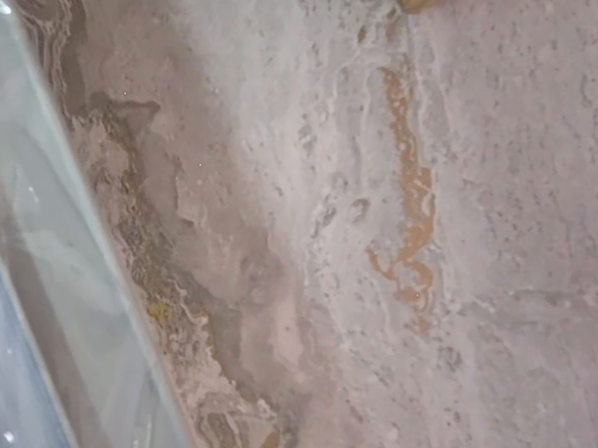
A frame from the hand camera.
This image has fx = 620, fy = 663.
(1) Camera distance of the point at column 546, row 318?
Solution: 8.1 in
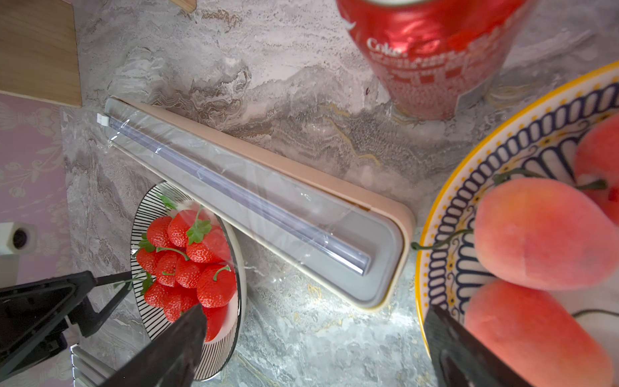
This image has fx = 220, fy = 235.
(2) Camera distance of the point at column 194, row 98?
Solution: 11.1 in
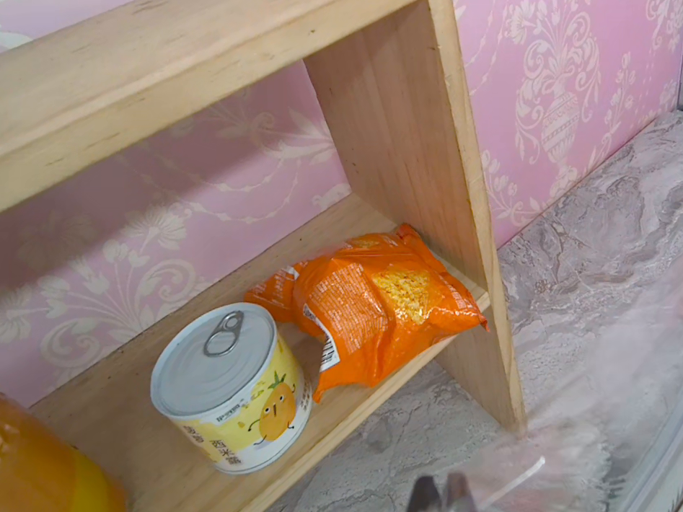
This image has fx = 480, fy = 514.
(3) Camera distance of the point at column 554, row 249?
Solution: 24.8 in
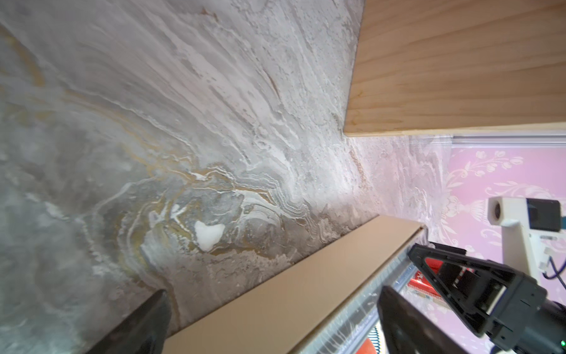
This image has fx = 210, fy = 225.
(4) Camera distance of the point at column 430, row 216?
Solution: 21.9 in
